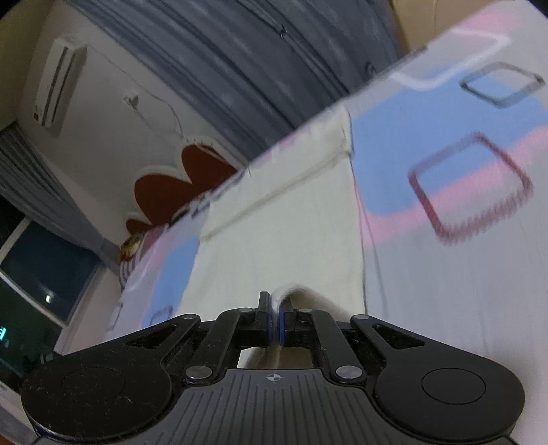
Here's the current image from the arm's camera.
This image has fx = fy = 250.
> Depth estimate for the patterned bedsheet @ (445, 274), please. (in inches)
7.5
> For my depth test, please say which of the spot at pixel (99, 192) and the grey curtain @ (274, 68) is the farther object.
spot at pixel (99, 192)
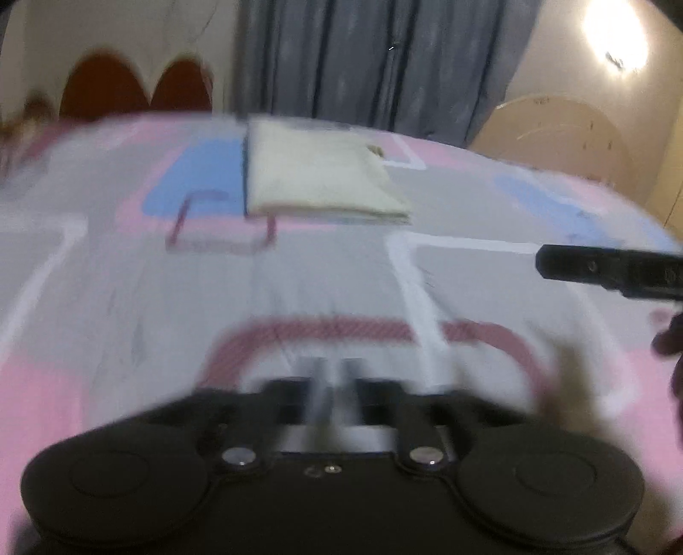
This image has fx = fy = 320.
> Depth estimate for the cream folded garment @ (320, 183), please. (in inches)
13.4
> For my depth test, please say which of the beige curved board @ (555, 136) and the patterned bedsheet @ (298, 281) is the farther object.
beige curved board
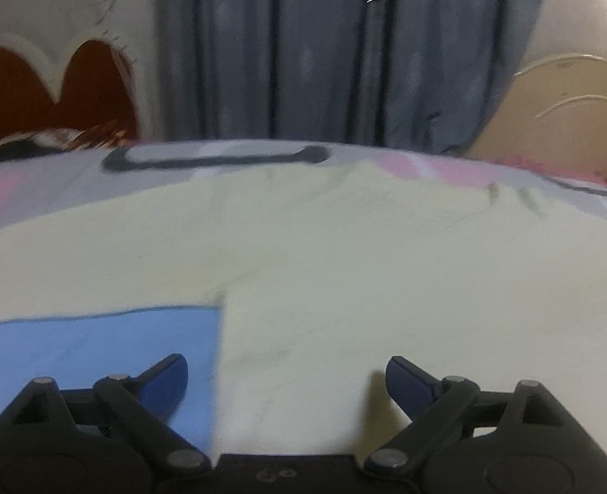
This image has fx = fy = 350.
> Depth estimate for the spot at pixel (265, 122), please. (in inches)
43.3
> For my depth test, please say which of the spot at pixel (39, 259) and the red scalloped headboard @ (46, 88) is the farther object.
red scalloped headboard @ (46, 88)
